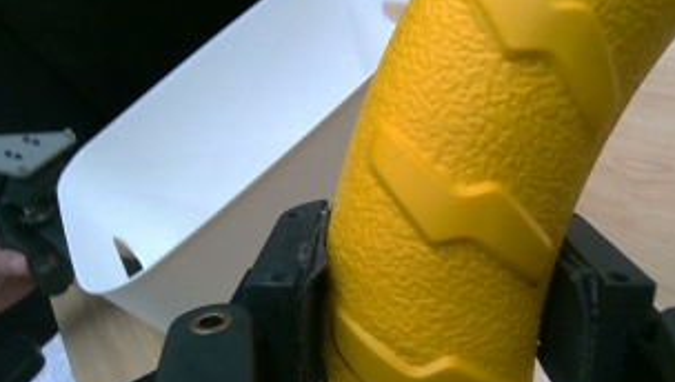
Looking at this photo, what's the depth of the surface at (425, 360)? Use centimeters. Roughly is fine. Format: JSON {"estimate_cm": 6}
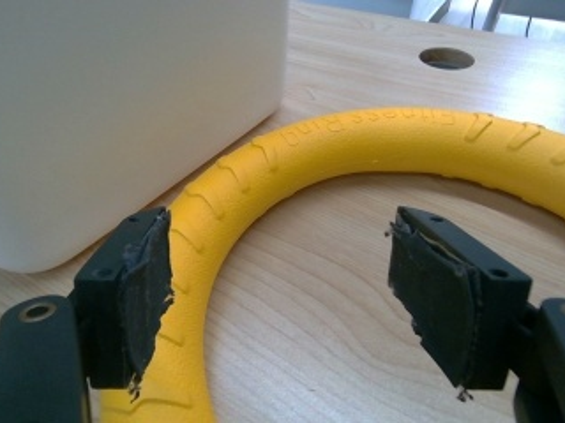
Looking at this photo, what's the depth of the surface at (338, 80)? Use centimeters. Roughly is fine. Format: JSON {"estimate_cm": 36}
